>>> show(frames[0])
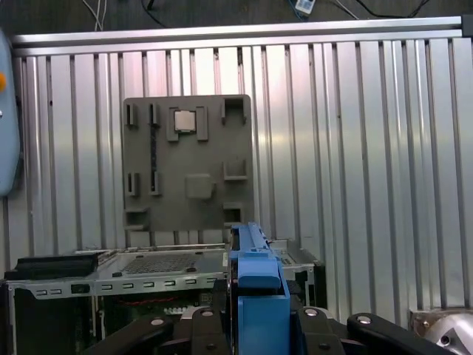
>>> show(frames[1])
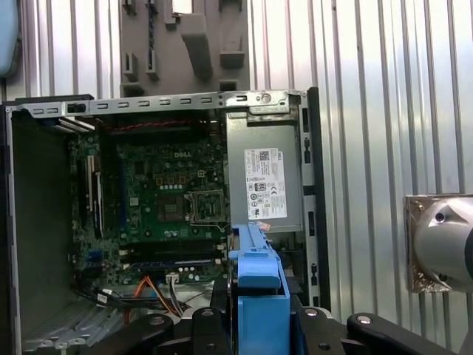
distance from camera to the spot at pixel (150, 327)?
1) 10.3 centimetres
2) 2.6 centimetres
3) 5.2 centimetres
1
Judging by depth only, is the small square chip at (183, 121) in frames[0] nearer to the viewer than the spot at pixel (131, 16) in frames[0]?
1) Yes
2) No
1
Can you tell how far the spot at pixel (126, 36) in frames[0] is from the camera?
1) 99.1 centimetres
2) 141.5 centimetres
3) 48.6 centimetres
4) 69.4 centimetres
3
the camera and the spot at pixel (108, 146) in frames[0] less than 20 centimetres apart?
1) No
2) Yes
1
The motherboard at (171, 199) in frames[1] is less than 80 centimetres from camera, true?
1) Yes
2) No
1
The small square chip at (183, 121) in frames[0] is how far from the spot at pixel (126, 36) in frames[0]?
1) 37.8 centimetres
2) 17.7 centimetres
2
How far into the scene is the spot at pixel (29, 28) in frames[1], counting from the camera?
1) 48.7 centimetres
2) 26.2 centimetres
1
